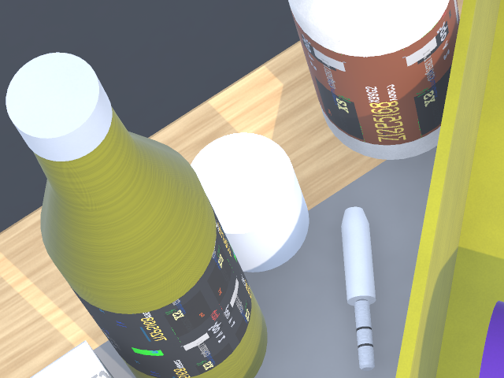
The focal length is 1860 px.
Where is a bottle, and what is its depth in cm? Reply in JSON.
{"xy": [134, 231], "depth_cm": 63.2}
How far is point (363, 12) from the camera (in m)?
0.700
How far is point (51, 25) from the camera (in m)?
1.316
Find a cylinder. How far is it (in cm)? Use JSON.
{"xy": [254, 198], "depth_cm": 76.2}
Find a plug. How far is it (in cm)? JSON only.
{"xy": [359, 279], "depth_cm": 77.3}
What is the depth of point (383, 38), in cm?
70.8
